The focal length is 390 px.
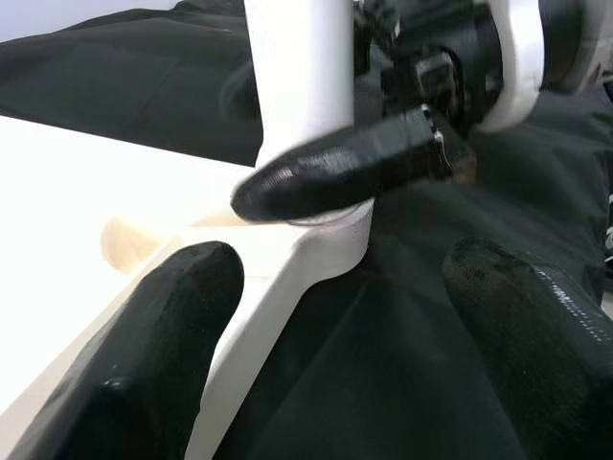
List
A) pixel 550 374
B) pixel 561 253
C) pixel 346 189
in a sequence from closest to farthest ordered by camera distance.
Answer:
pixel 550 374 → pixel 346 189 → pixel 561 253

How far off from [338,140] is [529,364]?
77 mm

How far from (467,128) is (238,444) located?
154mm

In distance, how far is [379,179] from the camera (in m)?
0.115

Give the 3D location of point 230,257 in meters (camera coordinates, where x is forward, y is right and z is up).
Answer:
(0.094, -0.019, -0.007)

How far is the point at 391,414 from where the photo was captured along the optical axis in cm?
16.8

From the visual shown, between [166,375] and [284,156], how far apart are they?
2.99 inches

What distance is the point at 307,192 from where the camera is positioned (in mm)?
115

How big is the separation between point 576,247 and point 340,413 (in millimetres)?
182

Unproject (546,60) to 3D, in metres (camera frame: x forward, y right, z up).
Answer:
(0.136, 0.084, 0.060)

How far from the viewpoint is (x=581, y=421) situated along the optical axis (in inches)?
2.28

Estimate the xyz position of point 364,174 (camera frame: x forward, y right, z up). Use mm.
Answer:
(113, 16, 16)

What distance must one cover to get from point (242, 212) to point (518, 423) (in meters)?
0.095

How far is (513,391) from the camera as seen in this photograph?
0.231ft

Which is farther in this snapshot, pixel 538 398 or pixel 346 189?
pixel 346 189

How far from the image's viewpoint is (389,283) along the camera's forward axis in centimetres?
21.8

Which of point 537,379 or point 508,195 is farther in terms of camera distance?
point 508,195

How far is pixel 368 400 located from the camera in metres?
0.173

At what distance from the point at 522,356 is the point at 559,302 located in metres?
0.012

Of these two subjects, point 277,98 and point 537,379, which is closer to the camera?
point 537,379

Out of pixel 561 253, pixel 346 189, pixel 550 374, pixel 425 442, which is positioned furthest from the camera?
pixel 561 253

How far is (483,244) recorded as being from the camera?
0.296ft

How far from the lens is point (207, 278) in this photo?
0.267ft
